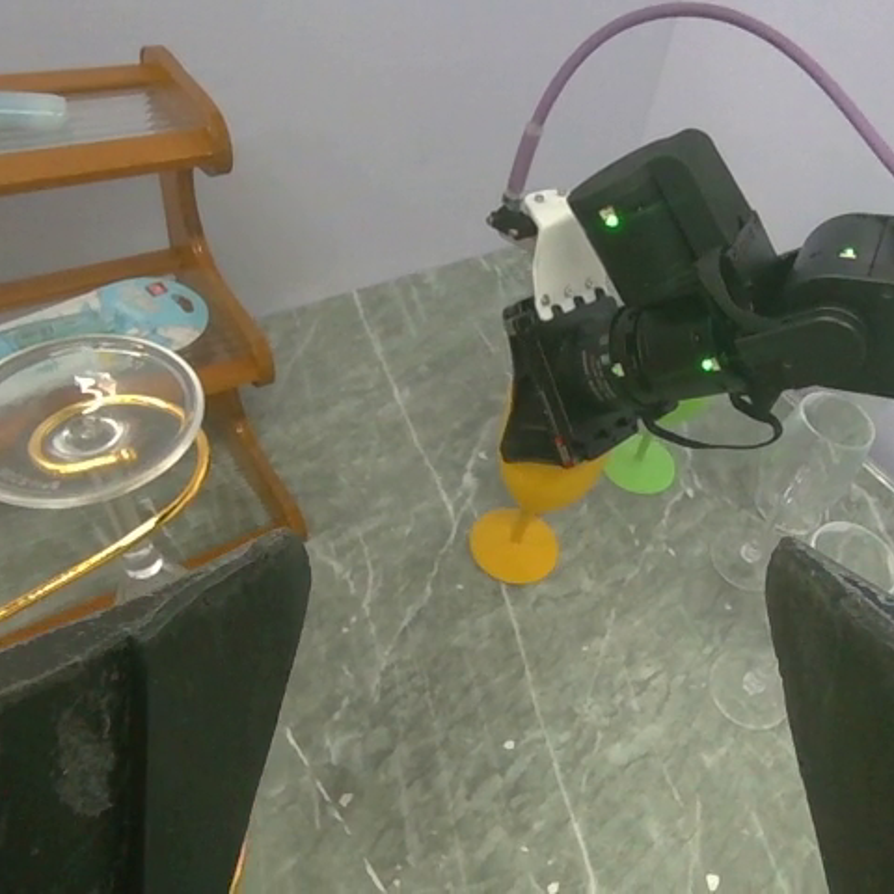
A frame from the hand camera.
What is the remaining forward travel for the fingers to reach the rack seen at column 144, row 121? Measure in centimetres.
34.2 centimetres along the approach axis.

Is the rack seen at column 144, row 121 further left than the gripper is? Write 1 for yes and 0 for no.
1

